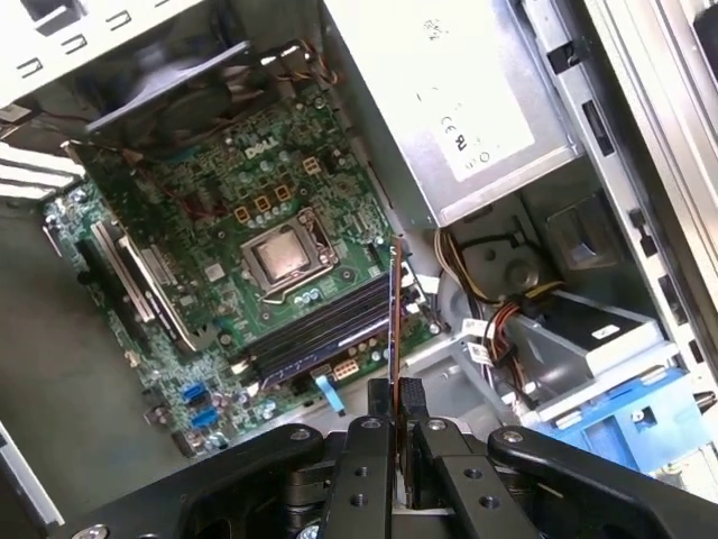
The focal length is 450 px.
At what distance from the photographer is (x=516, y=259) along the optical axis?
378mm

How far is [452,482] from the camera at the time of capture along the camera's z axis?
0.089 m

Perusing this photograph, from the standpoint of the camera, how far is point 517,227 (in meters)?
0.373

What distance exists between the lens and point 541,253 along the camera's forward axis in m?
0.376

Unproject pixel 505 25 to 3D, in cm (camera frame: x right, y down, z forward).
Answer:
(7.0, -11.9, 21.0)

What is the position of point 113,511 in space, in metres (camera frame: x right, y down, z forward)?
(-0.045, 0.043, 0.080)

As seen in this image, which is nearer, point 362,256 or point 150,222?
point 150,222

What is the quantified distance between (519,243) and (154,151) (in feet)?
0.941

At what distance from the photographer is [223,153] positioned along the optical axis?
1.159 feet

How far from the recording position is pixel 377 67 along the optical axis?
211 millimetres

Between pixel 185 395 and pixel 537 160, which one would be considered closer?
pixel 537 160

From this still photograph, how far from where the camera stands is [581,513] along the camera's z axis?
92 millimetres

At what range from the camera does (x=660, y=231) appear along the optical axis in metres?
0.210

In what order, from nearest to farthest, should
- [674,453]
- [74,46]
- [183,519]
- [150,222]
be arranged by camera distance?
[183,519] < [74,46] < [674,453] < [150,222]

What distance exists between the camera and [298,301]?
36.6cm

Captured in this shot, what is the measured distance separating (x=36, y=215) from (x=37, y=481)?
22.2 centimetres

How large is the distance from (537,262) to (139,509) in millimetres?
358

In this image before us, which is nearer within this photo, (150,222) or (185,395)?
(150,222)

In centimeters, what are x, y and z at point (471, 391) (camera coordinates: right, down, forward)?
(10.0, 10.4, 39.5)

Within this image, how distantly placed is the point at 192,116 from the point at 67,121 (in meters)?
0.067

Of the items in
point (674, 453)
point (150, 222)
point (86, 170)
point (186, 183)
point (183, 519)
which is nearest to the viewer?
point (183, 519)

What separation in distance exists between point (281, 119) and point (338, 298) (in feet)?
0.491

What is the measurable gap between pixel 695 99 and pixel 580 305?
0.136 meters
